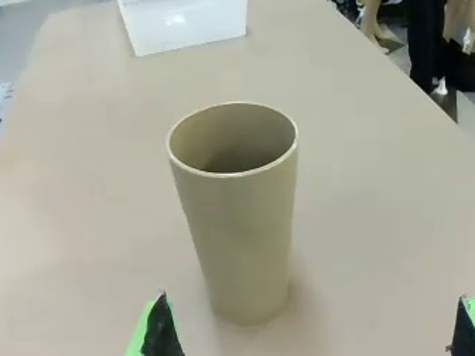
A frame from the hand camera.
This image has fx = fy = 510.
The bench near <423, 154> and the cup near <235, 209> sit about 32 cm from each other.
The real-world width of the cup near <235, 209> is close to 7 cm.
Looking through the camera, the bench near <423, 154> is about 58 cm away.
